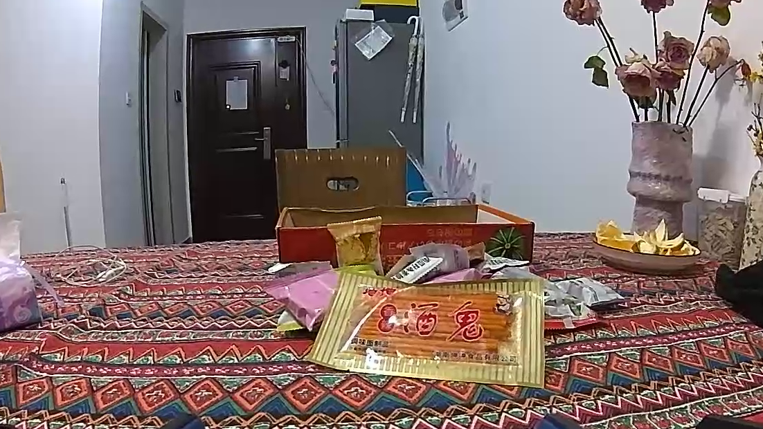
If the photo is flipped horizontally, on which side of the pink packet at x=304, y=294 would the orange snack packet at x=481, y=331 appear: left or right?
Left.
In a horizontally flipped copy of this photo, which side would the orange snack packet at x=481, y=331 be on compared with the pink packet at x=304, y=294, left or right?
Left.
